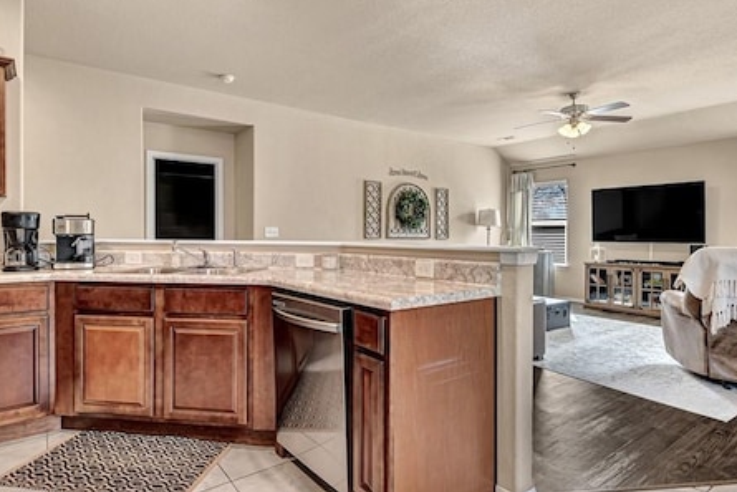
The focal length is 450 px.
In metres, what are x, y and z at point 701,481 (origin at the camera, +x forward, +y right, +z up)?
(2.09, 1.53, -1.08)

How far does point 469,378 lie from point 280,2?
2514 millimetres

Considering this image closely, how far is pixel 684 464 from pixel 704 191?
5.07m

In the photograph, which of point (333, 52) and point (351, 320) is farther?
point (333, 52)

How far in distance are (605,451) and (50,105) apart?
4740 mm

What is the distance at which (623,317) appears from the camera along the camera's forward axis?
6026 millimetres

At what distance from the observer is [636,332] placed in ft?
16.7

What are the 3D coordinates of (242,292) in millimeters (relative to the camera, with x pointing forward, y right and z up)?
(2348, -664, -242)

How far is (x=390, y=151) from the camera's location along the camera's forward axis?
6193 millimetres

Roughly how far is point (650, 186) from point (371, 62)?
15.9ft

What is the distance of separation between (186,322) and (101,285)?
0.52 metres

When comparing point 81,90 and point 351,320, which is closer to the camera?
point 351,320

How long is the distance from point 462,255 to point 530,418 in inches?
29.6

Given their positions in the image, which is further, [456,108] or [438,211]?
[438,211]

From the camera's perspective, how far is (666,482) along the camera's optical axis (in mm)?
2074

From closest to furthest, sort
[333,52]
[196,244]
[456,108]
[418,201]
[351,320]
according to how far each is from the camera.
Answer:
[351,320] < [196,244] < [333,52] < [456,108] < [418,201]

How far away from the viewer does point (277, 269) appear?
2.80 m

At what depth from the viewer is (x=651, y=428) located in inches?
104

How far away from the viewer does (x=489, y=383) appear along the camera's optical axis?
191 centimetres

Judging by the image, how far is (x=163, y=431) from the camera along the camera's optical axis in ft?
8.23

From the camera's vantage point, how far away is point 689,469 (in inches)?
86.2

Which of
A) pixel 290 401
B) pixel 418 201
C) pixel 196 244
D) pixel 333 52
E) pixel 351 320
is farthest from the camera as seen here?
pixel 418 201

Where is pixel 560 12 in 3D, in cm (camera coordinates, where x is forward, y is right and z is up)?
(294, 128, 156)
